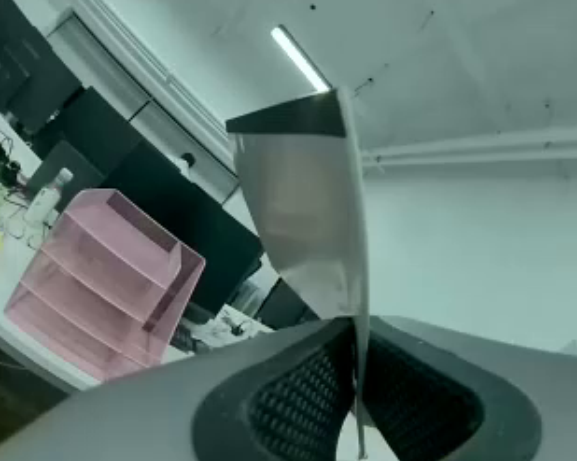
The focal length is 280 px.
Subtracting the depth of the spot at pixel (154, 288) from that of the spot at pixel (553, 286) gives 0.84 metres.
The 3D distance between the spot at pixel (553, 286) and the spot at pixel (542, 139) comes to 1.08 metres.
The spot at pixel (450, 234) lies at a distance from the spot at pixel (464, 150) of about 0.79 metres.
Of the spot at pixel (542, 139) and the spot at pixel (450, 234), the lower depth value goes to the spot at pixel (542, 139).
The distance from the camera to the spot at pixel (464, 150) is 2.14 metres.
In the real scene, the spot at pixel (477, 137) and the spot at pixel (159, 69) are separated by 3.49 metres, point to point.
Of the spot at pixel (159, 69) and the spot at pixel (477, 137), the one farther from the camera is the spot at pixel (159, 69).
